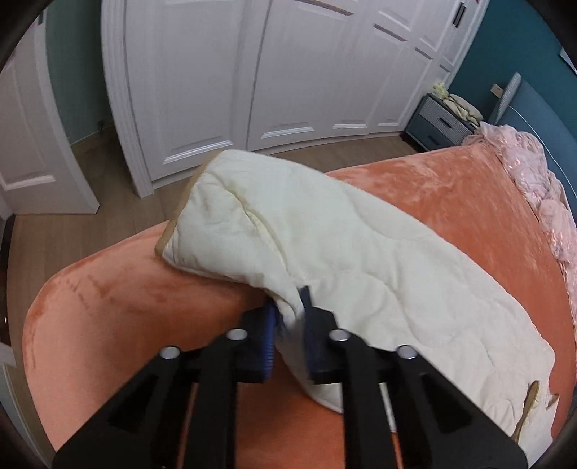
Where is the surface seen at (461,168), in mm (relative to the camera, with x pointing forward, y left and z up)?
(351, -369, 142)

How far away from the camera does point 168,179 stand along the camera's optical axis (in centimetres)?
74.4

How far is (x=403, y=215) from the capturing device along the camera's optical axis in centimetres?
16.8

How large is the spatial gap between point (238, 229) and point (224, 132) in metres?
0.738

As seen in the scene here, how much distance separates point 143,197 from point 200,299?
0.783m

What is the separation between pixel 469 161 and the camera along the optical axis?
1.343 ft

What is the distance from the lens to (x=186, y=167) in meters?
0.751

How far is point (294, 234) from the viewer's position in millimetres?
139

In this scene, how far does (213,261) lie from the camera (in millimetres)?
116

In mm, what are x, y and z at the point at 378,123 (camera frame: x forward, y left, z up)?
(1162, -552, 685)

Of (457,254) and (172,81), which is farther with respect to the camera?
(172,81)

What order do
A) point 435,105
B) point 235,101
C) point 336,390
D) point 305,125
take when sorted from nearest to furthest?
point 336,390 < point 235,101 < point 305,125 < point 435,105

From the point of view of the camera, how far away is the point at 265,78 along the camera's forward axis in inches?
24.34

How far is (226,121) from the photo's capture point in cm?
69.2

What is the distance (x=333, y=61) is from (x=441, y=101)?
97.0cm

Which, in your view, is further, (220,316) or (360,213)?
(360,213)

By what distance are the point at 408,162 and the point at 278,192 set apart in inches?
9.48
